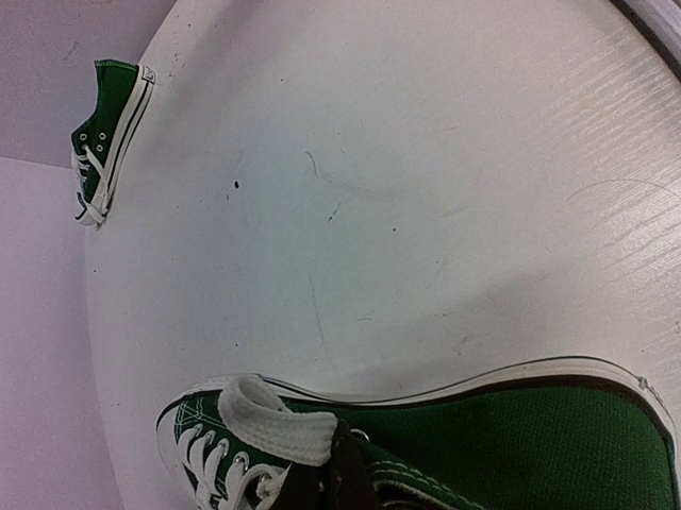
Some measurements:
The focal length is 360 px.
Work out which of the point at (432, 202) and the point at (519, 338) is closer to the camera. the point at (519, 338)
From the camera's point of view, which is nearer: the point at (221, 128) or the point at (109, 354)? the point at (221, 128)
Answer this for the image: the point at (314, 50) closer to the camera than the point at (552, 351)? nope
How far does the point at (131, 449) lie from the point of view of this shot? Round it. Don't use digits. thirty-six centimetres
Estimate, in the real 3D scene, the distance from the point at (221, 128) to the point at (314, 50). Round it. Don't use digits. nine centimetres
